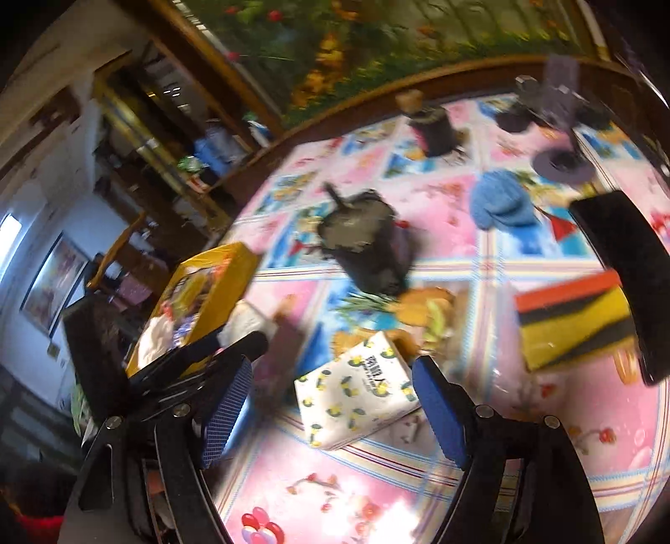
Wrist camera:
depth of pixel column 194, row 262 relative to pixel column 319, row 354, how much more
By about 9.8 in.
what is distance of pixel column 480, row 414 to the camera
I'd estimate 2.7 in.
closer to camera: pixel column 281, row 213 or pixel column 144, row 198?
Pixel column 281, row 213 is closest.
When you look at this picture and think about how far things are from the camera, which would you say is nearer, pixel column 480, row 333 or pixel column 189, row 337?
pixel column 480, row 333
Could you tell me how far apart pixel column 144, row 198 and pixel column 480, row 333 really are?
Just about 163.6 in.
